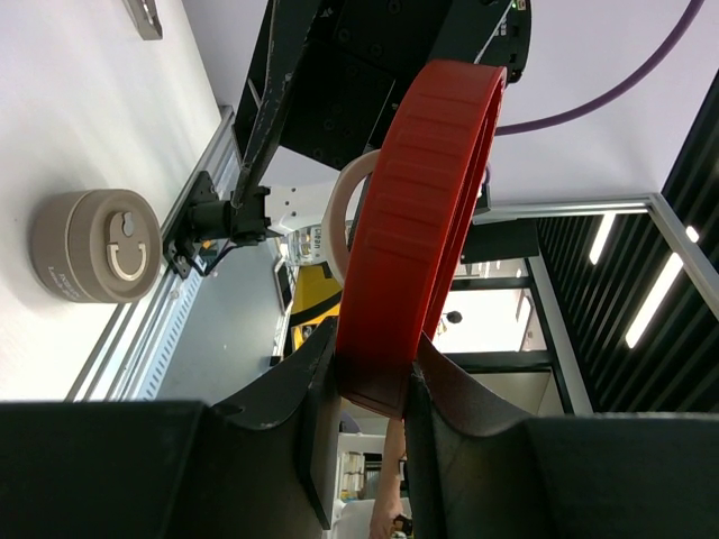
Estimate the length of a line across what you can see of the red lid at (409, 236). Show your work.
Actual span ≈ 9.5 cm
Endpoints: (359, 403), (462, 62)
Span in the image = √((462 - 359)² + (403 - 62)²) = 356 px
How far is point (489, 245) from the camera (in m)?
1.171
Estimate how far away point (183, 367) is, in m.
0.665
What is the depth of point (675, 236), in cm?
91.0
